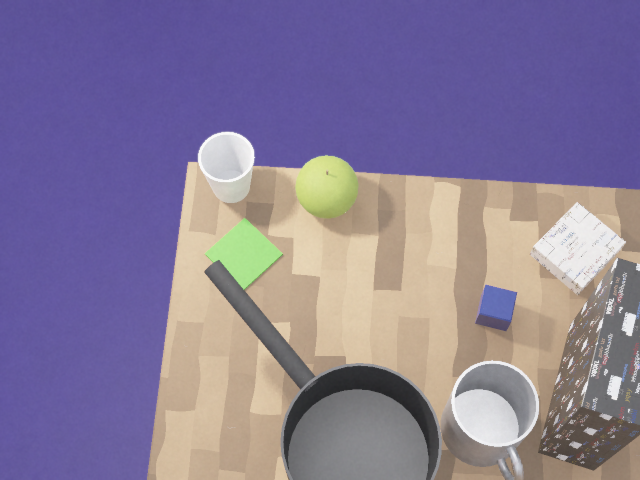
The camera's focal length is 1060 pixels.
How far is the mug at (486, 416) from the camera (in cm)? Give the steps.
True span ≈ 9.5 cm
Edges: (445, 407), (532, 427)
Span in pixels = √((532 - 445)² + (427 - 407)²) = 89 px
Distance = focal length × true span / span in pixels = 1060 × 9.5 / 89 = 113.1 cm
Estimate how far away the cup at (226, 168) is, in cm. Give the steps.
True span ≈ 8.9 cm
Edges: (226, 132), (226, 202)
Span in pixels = 202 - 132 = 70 px
Distance = focal length × true span / span in pixels = 1060 × 8.9 / 70 = 134.8 cm
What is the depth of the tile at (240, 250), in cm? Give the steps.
True span ≈ 6.7 cm
Edges: (225, 235), (262, 272)
Span in pixels = √((262 - 225)² + (272 - 235)²) = 52 px
Distance = focal length × true span / span in pixels = 1060 × 6.7 / 52 = 136.6 cm
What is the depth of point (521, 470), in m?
1.11
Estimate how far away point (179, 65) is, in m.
2.41
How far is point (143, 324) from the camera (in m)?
2.17
